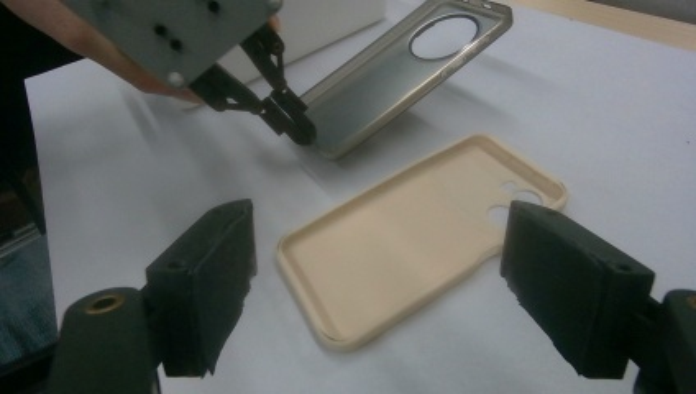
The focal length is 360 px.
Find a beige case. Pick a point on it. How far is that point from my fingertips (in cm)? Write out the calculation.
Where the fingertips would meet: pixel (375, 217), depth ≈ 11.2 cm
Beige case: pixel (411, 238), depth ≈ 21.6 cm
Ahead = object depth - fingertip depth = 21.6 - 11.2 = 10.4 cm
Right of the fingertips ≈ 3.0 cm
Down from the fingertips ≈ 1.9 cm
Distance = √(ahead² + right² + down²) = √(10.4² + 3.0² + 1.9²) = 11.0 cm
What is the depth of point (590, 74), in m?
0.297
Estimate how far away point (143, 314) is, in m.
0.061
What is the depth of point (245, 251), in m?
0.089
